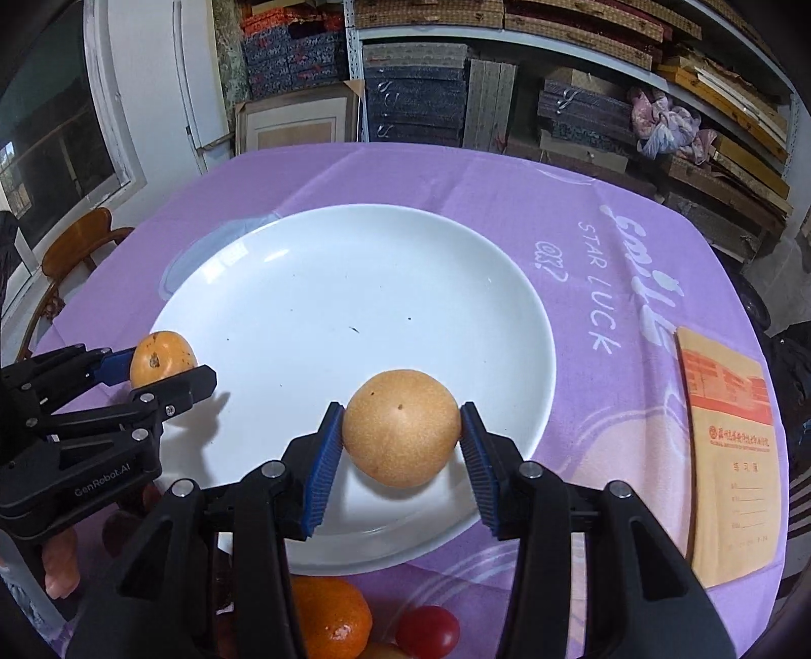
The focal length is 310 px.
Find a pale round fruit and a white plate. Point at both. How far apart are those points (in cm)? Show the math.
Pale round fruit: at (401, 419), depth ≈ 10.0 cm
White plate: at (319, 300), depth ≈ 22.0 cm
Gap across the image ≈ 7.9 cm
Depth gap = 22.0 - 10.0 = 12.0 cm
Distance = √(gap across the image² + depth gap²) = √(7.9² + 12.0²) = 14.4 cm
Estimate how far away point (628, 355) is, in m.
0.187
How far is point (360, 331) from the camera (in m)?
0.200
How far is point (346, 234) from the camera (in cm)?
24.9
